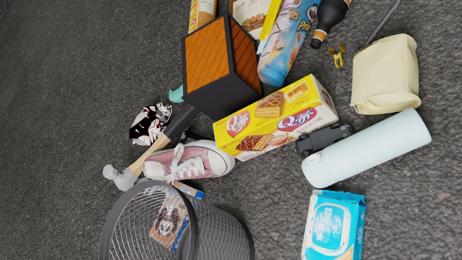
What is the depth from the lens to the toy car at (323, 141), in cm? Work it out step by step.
Edge pixels: (296, 150), (350, 124)
Physical span across the line of sight ~ 11.5 cm
Span in the image = sqrt((350 - 296)**2 + (150 - 124)**2) = 60 px
Focal length ~ 360 px
Depth = focal length * physical span / span in the image = 360 * 11.5 / 60 = 69.0 cm
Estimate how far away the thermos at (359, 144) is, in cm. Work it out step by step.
Edge pixels: (303, 174), (424, 122)
Physical span across the line of sight ~ 23.0 cm
Span in the image = sqrt((424 - 303)**2 + (174 - 122)**2) = 132 px
Depth = focal length * physical span / span in the image = 360 * 23.0 / 132 = 62.7 cm
